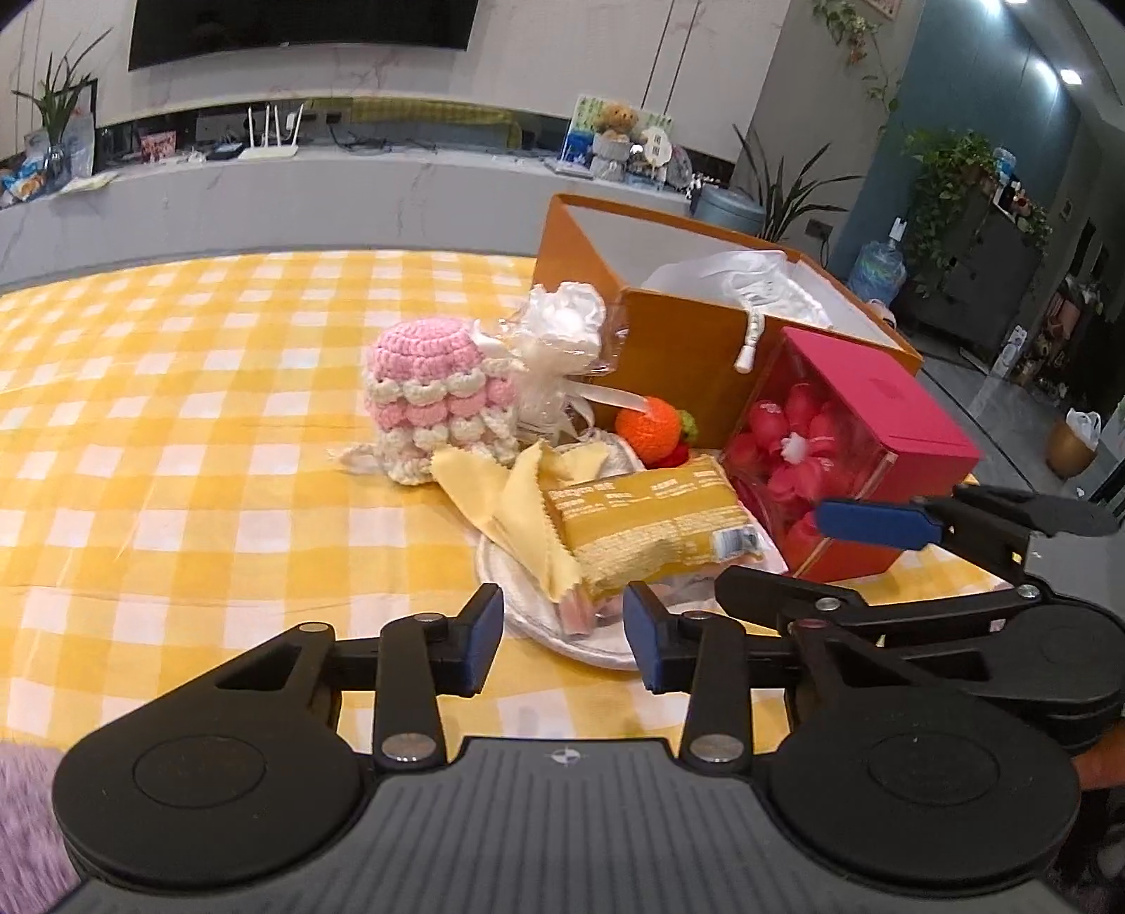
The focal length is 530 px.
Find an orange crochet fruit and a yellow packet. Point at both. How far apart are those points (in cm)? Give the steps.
Orange crochet fruit: pixel (654, 436), depth ≈ 30.8 cm
Yellow packet: pixel (650, 525), depth ≈ 25.0 cm
Offset in the image plane ≈ 4.8 cm
Depth offset = 30.8 − 25.0 = 5.8 cm
Total distance = √(offset in the image plane² + depth offset²) = √(4.8² + 5.8²) = 7.5 cm
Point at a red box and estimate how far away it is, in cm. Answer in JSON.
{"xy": [837, 420], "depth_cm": 27.2}
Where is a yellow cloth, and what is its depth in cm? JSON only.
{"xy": [501, 503], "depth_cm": 25.2}
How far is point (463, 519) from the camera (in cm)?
27.8
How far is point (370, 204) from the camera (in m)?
1.43
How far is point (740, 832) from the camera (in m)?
0.05
